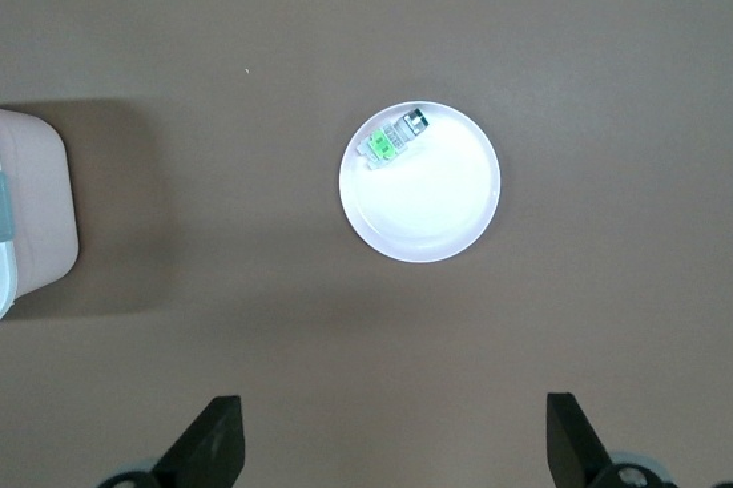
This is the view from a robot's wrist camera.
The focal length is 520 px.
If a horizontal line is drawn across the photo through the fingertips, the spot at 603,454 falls below it.
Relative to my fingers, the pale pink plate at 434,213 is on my right.
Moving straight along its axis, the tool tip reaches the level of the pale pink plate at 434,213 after 0.448 m.
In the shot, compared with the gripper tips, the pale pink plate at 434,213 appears higher.
